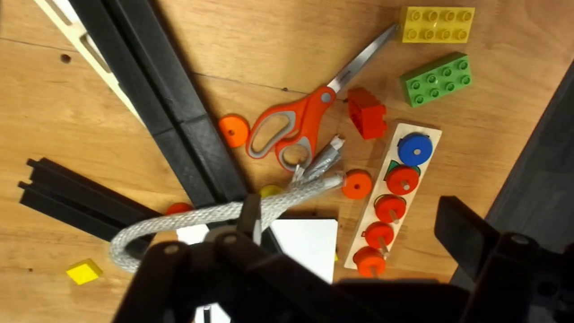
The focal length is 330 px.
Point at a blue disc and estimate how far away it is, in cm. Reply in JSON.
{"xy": [415, 145], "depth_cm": 35.9}
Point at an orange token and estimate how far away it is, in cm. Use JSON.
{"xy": [234, 126], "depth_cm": 35.3}
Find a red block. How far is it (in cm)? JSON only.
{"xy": [367, 110], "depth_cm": 29.7}
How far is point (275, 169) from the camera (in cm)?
38.8
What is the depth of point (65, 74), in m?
0.330
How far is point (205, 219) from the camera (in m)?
0.358
